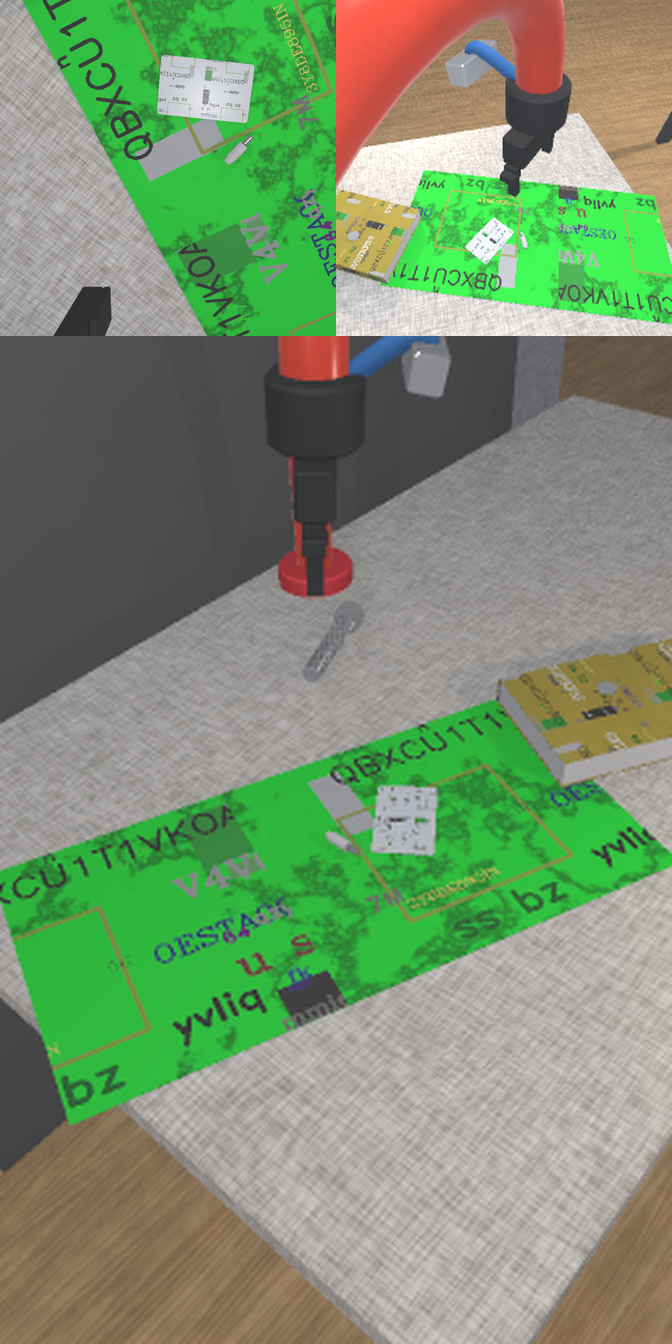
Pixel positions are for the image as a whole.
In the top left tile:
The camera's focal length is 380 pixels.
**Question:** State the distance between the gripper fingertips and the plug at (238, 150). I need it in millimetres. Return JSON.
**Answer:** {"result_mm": 244}

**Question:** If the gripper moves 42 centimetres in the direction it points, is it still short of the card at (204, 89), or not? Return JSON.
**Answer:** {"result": false}

